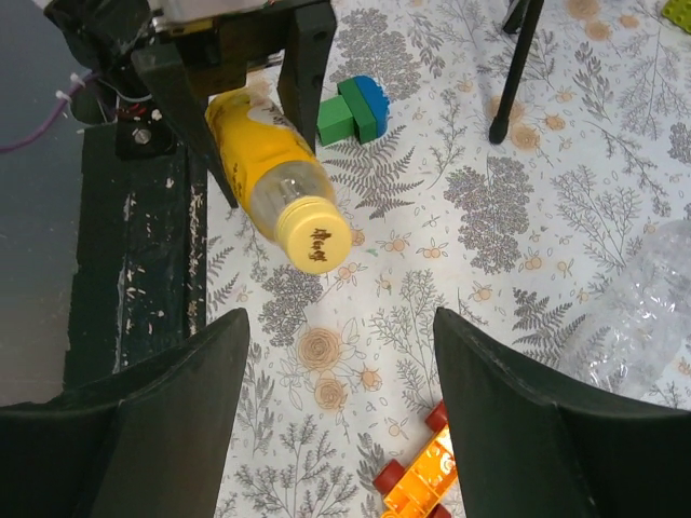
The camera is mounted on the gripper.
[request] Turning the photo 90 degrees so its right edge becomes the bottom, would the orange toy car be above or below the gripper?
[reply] below
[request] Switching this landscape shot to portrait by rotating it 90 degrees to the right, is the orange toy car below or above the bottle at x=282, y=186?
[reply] below
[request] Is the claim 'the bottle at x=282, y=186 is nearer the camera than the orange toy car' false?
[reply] no
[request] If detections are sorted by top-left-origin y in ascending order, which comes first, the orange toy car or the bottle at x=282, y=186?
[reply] the bottle
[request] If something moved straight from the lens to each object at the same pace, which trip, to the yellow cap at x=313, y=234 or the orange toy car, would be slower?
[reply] the orange toy car
